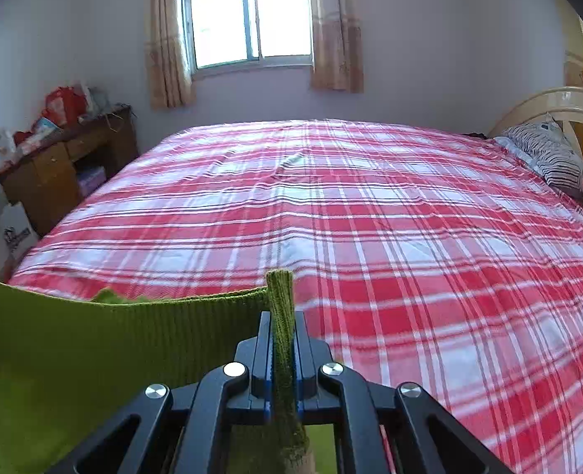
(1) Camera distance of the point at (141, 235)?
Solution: 36.0 cm
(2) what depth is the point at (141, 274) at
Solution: 28.8 cm
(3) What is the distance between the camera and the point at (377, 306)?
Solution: 24.2 cm
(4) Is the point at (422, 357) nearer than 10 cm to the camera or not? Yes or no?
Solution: No
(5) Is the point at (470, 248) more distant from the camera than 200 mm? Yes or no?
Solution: Yes
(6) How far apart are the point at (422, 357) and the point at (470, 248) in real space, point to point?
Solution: 20.7 cm
